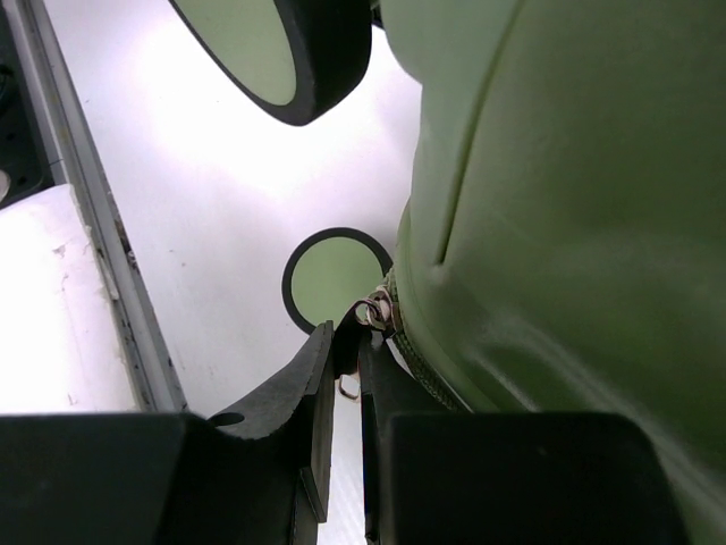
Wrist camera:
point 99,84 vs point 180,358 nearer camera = Point 180,358.
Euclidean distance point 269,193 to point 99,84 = 0.16 m.
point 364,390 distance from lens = 0.09 m.
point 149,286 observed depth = 0.26 m.
